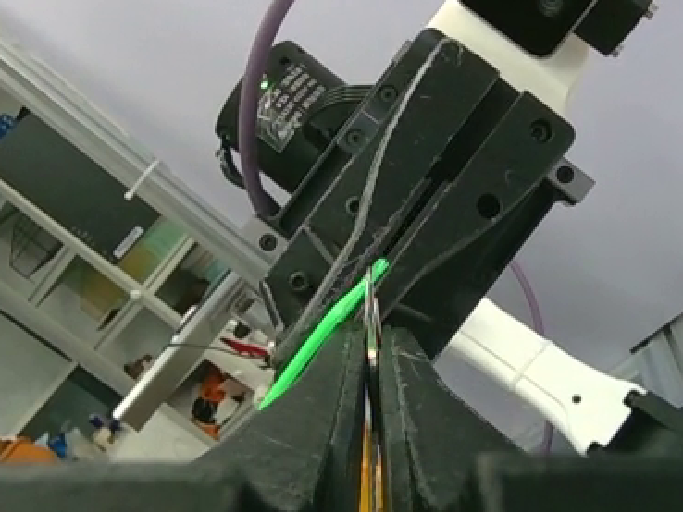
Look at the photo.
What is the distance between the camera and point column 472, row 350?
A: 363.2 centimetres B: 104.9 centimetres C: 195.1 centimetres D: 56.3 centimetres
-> D
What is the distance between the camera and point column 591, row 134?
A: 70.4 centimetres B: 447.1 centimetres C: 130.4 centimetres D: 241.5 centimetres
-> A
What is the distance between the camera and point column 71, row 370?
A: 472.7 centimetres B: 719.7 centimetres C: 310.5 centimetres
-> C
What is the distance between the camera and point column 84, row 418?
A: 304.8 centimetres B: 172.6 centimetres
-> A
